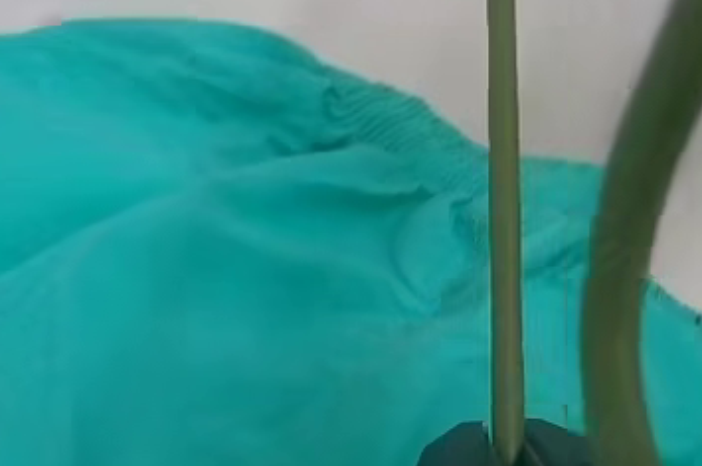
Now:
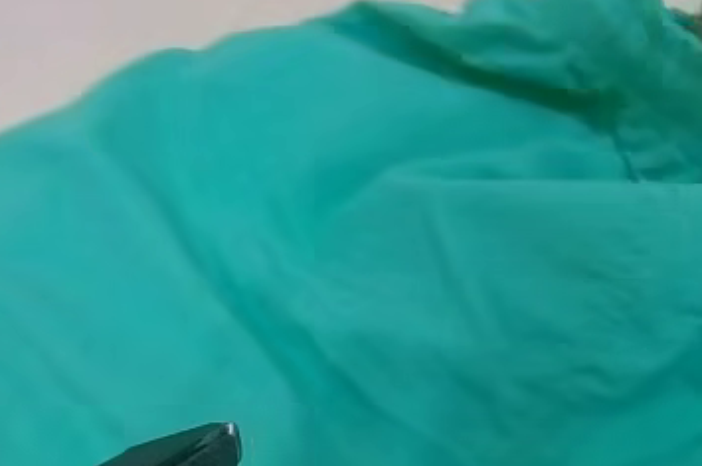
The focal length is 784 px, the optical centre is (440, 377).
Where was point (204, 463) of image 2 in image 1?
on the gripper
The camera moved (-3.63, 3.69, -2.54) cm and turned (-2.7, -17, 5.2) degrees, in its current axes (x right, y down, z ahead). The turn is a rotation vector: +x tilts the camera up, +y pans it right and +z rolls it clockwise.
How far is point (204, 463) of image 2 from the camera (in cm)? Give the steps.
Match in image 1: it moves with the camera, so can't triangulate
Depth ≈ 9.0 cm
